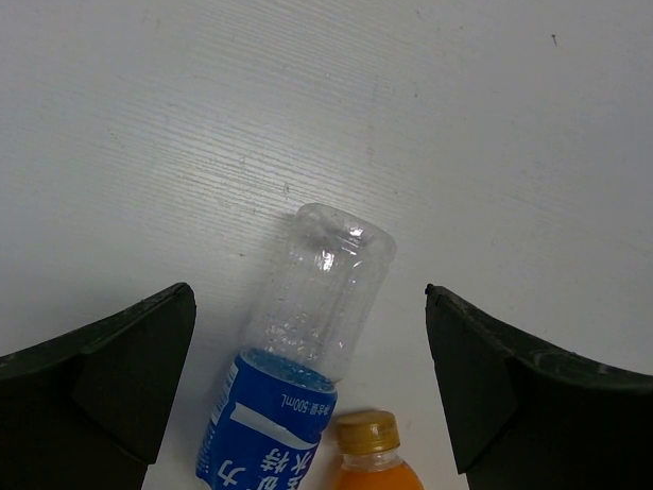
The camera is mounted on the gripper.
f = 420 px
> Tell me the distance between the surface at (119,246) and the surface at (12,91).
About 102 mm, straight-line.
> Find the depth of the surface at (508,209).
Depth: 326 mm.
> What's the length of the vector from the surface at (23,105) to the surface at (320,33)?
Close to 185 mm.
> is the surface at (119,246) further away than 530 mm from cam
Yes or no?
No.
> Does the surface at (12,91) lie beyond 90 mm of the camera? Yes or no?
Yes.
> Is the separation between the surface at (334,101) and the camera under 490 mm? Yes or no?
Yes.
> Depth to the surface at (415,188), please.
I'd estimate 302 mm.
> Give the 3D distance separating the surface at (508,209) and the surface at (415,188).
Best guess: 82 mm.
